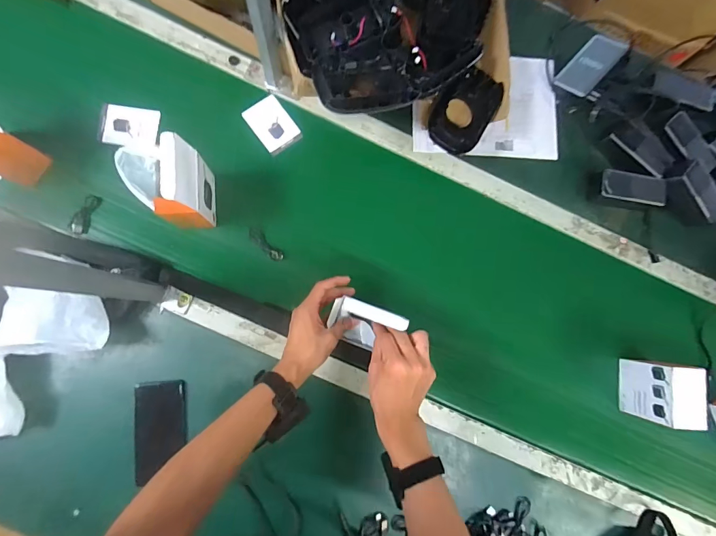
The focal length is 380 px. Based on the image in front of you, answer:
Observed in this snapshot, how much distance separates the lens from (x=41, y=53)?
2.340 feet

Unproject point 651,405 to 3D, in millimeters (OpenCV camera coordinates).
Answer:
(508, 239, 661)

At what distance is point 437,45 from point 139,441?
792 millimetres

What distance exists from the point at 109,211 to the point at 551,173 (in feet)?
2.760

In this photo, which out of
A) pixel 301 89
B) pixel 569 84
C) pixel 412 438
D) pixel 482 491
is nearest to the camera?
pixel 412 438

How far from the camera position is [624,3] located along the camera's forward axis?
1.321 metres

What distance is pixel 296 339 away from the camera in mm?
529

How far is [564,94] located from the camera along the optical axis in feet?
2.479

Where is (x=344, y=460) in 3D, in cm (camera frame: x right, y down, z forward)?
(-2.4, 33.0, 65.4)

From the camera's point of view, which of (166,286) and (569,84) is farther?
(569,84)

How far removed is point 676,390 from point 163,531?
0.755m

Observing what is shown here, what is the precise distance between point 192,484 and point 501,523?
53.5 centimetres

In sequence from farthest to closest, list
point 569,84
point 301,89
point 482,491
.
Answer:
point 569,84
point 482,491
point 301,89

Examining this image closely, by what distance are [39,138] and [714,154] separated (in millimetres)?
1337

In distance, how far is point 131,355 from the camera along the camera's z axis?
62.4cm

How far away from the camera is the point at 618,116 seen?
74.5cm

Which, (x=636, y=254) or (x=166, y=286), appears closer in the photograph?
(x=166, y=286)

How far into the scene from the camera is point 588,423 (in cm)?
78.6

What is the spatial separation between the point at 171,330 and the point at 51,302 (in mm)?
168

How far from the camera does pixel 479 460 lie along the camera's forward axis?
0.672 m

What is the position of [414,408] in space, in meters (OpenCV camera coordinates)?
(0.073, 0.182, 0.493)

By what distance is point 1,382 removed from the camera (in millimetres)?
550

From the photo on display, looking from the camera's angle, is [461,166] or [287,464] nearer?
[287,464]
